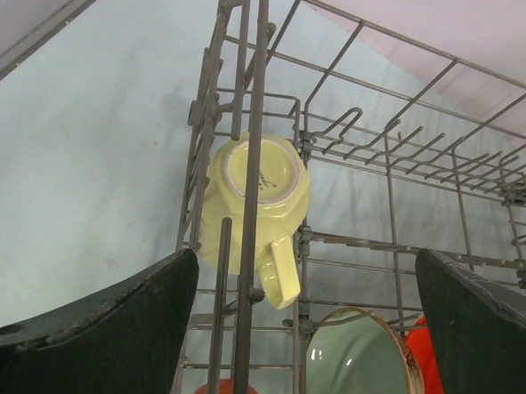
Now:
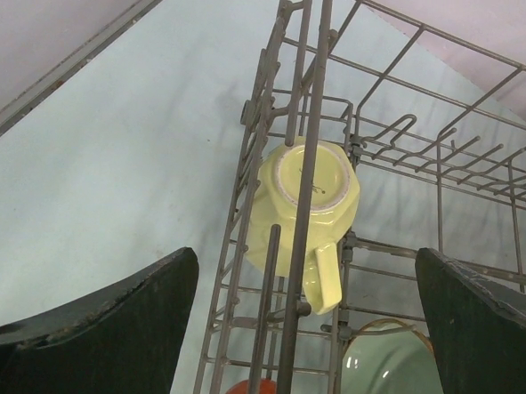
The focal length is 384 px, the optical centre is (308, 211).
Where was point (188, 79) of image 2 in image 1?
[129, 81]
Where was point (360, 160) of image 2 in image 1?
[311, 155]
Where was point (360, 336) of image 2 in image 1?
[322, 327]
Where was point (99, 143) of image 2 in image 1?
[35, 152]
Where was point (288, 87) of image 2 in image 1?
[232, 85]
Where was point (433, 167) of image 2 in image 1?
[382, 159]
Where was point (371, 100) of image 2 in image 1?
[318, 96]
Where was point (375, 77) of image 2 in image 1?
[320, 73]
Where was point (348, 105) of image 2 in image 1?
[295, 102]
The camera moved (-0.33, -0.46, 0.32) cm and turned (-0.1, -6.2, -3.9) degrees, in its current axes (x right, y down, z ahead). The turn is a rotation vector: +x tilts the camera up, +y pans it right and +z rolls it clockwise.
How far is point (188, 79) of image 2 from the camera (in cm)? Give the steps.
Same point in image 1: (129, 81)
Lens distortion: small
Corrected for the turn = (129, 81) rotated by (0.1, 6.2, 3.9) degrees = (186, 76)
Disparity in y = 76 - 79 = -3 px, too small to triangulate
Depth: about 41.1 cm
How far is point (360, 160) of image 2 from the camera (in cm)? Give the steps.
Same point in image 1: (311, 155)
Lens distortion: small
Corrected for the turn = (311, 155) rotated by (0.1, 6.2, 3.9) degrees = (357, 156)
Disparity in y = 156 - 160 = -4 px, too small to triangulate
Depth: about 44.9 cm
